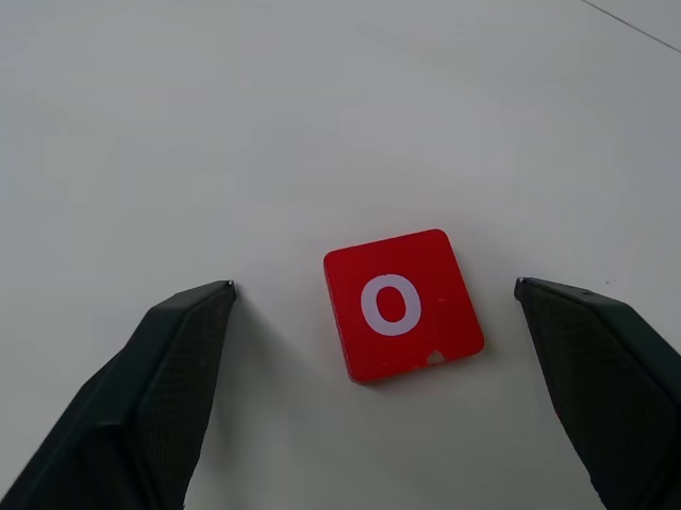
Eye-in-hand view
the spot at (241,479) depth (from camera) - 9 centimetres
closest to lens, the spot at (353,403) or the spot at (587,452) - the spot at (587,452)
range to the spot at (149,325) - 7 centimetres
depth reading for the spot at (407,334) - 9 centimetres
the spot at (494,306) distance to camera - 10 centimetres
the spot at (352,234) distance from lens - 11 centimetres
